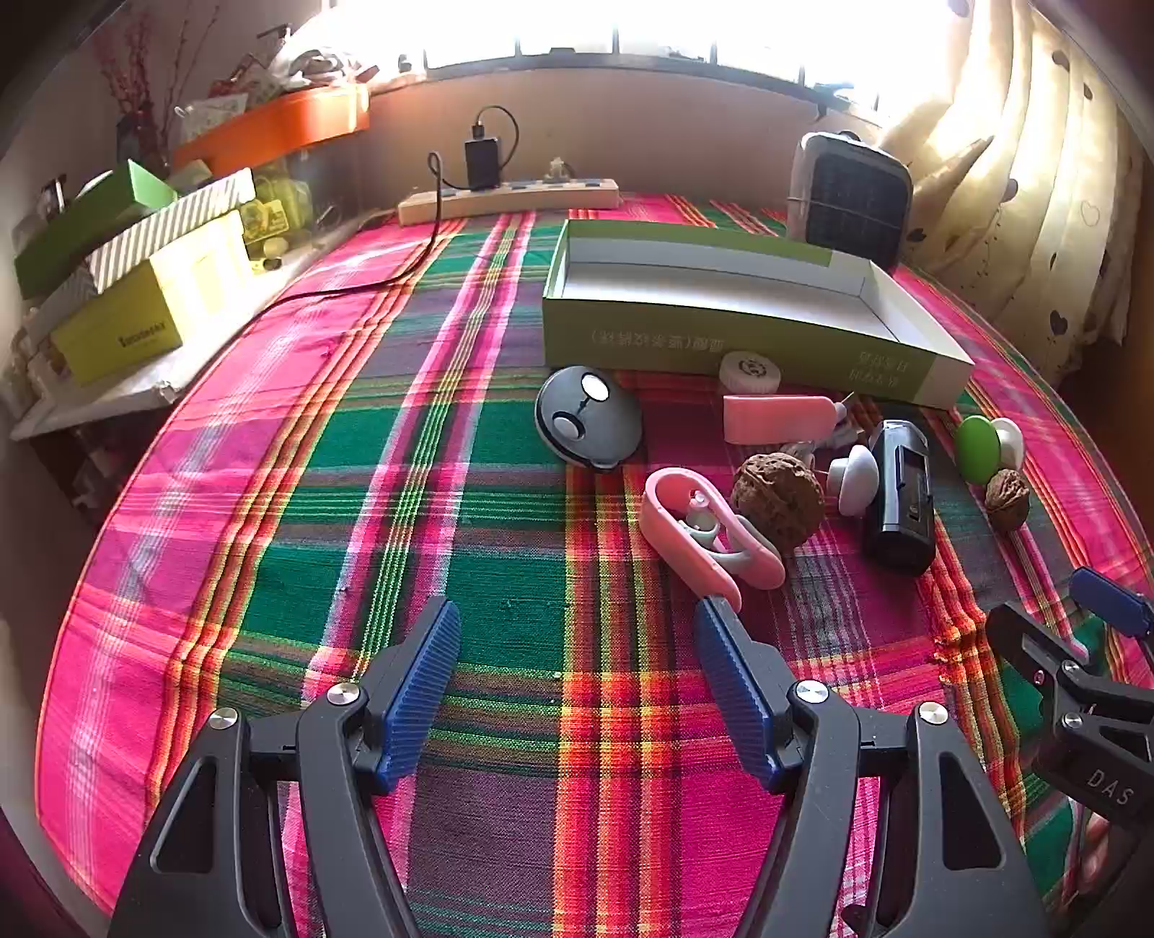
[INFO] true width of the black round remote: 1.6 in
[INFO] more remote of the grey heater and the small white cap: the grey heater
[INFO] the pink clip vs the pink flat case nearer camera: the pink clip
[INFO] the black round remote compared to the charger, nearer: the black round remote
